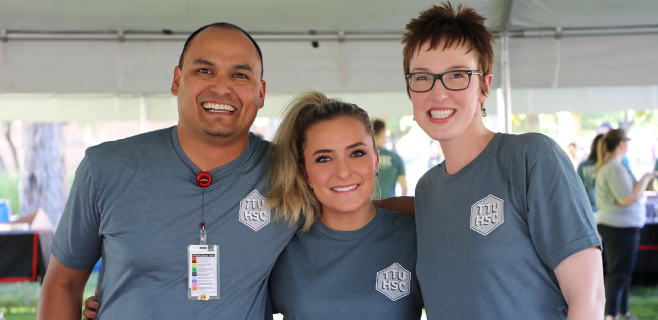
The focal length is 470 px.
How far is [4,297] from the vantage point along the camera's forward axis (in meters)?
5.90

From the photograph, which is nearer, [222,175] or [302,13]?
[222,175]

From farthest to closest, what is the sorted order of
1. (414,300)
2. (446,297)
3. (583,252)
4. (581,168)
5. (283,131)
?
(581,168) → (283,131) → (414,300) → (446,297) → (583,252)

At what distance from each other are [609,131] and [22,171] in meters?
10.0

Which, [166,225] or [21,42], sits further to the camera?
[21,42]

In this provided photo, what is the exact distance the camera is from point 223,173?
1757 millimetres

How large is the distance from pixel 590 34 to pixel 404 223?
2.67m

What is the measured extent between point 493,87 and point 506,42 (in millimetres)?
392

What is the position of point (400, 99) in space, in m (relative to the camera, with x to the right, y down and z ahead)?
(0.83, -0.70, 5.46)

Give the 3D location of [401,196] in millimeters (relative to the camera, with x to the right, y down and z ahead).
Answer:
(349, 178, 2271)

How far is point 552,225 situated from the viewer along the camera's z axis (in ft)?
4.07

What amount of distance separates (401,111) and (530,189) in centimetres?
417

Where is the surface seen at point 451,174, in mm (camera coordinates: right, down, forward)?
(405, 49, 1550)

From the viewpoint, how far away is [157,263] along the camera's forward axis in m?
1.62

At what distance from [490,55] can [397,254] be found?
0.79 m

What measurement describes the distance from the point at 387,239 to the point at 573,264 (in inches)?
28.6

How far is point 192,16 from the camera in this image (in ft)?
11.7

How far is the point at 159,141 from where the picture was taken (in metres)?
1.79

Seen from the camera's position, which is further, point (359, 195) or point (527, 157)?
point (359, 195)

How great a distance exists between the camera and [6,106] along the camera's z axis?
586 centimetres

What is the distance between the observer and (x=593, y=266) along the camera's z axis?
1.21m

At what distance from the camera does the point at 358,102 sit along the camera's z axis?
564cm

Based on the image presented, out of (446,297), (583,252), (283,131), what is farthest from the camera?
(283,131)
